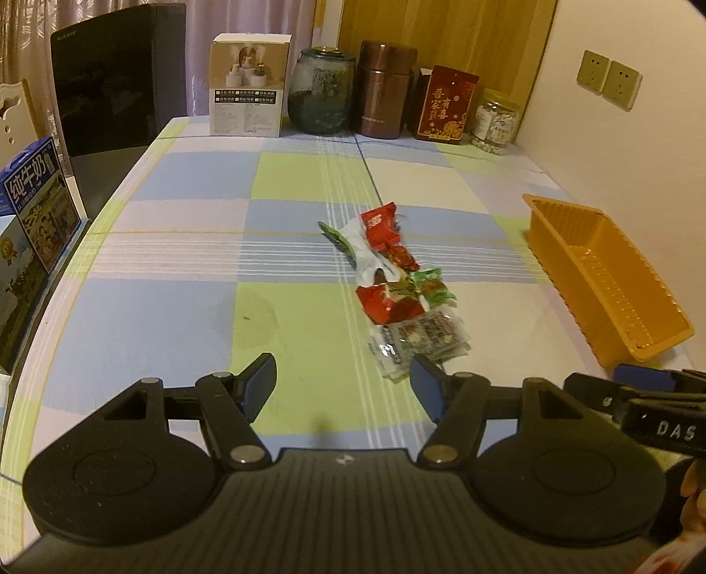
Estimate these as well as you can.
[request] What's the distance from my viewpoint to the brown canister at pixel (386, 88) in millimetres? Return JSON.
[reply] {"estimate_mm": 548}
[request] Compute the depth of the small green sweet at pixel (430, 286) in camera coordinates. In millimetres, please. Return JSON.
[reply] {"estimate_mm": 320}
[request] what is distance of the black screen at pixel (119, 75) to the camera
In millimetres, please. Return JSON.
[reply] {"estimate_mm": 530}
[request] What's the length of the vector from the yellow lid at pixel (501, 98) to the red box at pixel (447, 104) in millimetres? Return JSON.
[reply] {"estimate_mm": 141}
